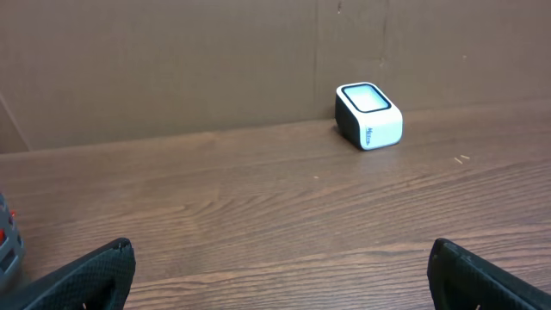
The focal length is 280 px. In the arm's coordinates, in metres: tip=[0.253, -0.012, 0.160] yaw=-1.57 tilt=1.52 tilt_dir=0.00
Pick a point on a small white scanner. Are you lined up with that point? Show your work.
Small white scanner: pixel (368, 115)
Where the gripper would land if lowered vertically: below the picture
Offset right in the picture ≈ 0.155 m
Offset up in the picture ≈ 0.393 m
Picture right, in the arm's axes = (cos(yaw), sin(yaw)) = (cos(-1.57), sin(-1.57)) = (0.001, -1.000)
Picture up, in the arm's axes = (-sin(yaw), cos(yaw)) = (1.000, 0.001)
Move = offset right × picture right + offset up × picture up = 0.155 × (0.001, -1.000) + 0.393 × (1.000, 0.001) = (0.393, -0.155) m
Target = tip + move = (0.253, -0.012) + (0.393, -0.155) = (0.646, -0.167) m
Length of the move = √(0.393² + (-0.155)²) = 0.422 m
Lined up (within 0.02 m)? 0.422 ≥ 0.02, so no
